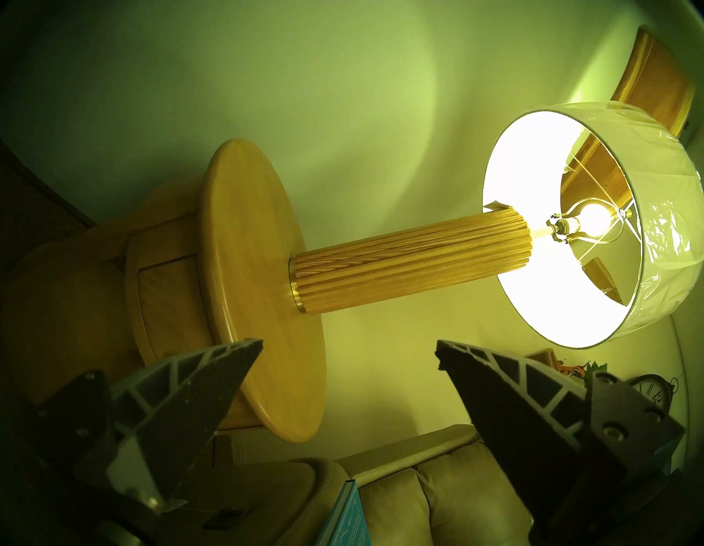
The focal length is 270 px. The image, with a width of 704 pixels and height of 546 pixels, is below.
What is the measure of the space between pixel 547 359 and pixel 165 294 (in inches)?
47.09

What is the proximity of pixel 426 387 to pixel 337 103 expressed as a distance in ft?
3.643

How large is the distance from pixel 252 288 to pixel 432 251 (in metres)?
0.291

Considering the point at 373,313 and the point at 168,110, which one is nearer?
the point at 168,110

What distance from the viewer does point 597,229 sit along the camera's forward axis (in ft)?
1.545

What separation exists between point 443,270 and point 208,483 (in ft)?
2.111

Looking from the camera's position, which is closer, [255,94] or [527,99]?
[255,94]

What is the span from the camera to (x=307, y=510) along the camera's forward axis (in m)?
0.367

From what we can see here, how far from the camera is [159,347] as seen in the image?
0.838 ft

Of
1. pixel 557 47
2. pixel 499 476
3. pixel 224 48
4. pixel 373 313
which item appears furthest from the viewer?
pixel 373 313

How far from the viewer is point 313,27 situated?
39.0 centimetres

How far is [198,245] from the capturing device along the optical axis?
9.45 inches

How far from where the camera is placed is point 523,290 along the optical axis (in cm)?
64.3

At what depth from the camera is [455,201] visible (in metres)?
0.970

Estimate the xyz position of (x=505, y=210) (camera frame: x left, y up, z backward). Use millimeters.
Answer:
(-280, 109, -461)

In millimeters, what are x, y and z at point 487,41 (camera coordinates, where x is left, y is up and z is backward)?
(-273, 460, -442)

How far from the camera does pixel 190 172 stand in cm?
61.9

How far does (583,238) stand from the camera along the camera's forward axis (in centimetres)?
49.3

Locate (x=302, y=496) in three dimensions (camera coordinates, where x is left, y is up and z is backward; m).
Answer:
(0.085, -0.404, -0.425)

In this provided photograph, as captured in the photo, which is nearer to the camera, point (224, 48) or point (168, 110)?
point (224, 48)

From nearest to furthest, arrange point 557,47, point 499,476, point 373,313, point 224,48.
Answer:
point 224,48, point 557,47, point 499,476, point 373,313

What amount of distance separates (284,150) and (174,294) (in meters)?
0.486

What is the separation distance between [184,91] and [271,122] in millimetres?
182
